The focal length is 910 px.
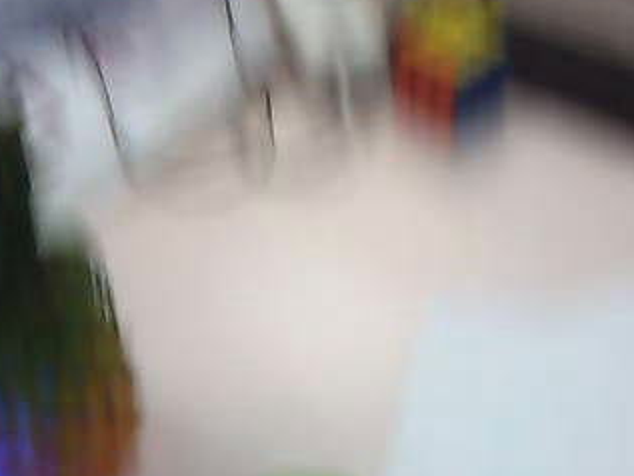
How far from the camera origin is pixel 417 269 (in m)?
0.551

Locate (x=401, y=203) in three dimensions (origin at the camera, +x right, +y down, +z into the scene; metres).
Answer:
(0.055, -0.023, 0.596)

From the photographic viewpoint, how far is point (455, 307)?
0.527 metres

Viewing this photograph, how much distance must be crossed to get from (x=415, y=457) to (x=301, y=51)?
32.7cm

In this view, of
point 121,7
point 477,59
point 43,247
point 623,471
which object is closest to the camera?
point 43,247

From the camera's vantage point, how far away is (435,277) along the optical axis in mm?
546

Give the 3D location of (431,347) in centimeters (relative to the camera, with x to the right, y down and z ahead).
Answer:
(6.4, 6.1, 50.5)

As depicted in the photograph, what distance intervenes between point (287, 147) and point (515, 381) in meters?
0.245

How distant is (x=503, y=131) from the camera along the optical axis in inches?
25.55

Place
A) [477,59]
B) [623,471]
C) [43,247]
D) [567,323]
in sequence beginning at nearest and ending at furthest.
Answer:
[43,247], [623,471], [567,323], [477,59]

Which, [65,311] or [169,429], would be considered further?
[169,429]

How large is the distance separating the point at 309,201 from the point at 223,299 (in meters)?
0.101

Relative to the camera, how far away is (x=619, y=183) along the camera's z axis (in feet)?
1.978

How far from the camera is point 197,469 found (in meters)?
0.452

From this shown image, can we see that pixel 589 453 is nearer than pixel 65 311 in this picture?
No

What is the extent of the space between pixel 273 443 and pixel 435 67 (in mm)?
285

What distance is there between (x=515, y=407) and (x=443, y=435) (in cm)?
4.3

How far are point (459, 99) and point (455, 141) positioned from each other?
0.032 m

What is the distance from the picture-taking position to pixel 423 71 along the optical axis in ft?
2.050

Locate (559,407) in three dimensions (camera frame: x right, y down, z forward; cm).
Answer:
(12.8, 8.9, 47.2)

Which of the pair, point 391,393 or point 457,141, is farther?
point 457,141

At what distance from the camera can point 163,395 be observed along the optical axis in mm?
488

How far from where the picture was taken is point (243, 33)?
66.4cm
